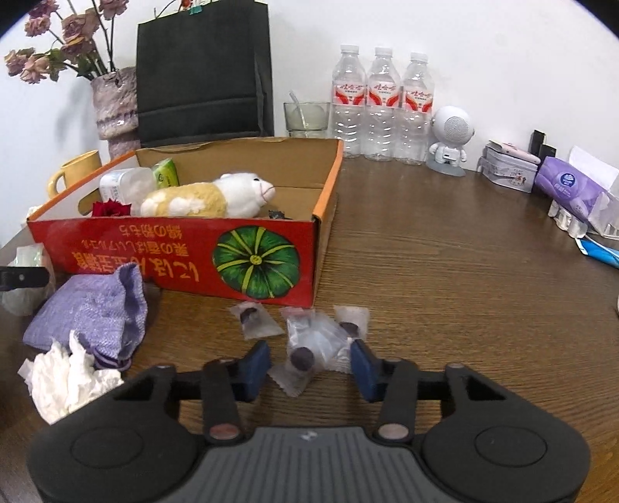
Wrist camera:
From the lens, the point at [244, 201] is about 26.5 cm away.
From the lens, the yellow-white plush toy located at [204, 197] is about 23.0 cm away.
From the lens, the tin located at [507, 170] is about 43.7 cm away.
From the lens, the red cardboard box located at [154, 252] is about 18.9 cm away.
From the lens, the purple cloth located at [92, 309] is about 16.1 cm away.
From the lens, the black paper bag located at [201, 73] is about 37.6 cm away.
